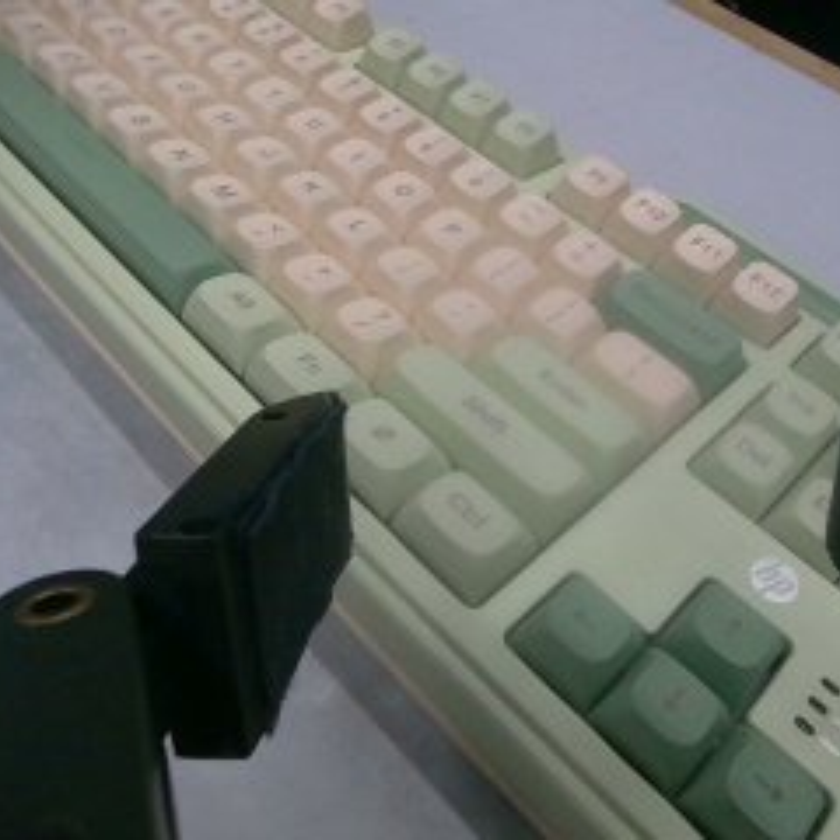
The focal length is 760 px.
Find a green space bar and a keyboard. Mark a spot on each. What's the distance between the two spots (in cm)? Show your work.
Green space bar: at (120, 208), depth: about 17.7 cm
Keyboard: at (281, 201), depth: about 19.3 cm
Difference across the image: about 3.3 cm
Depth difference = 19.3 - 17.7 = 1.6 cm
Total distance = sqrt(difference across the image^2 + depth difference^2) = sqrt(3.3^2 + 1.6^2) = 3.7 cm
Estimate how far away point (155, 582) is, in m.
0.067
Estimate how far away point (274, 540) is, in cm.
7.4
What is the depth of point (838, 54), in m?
1.616
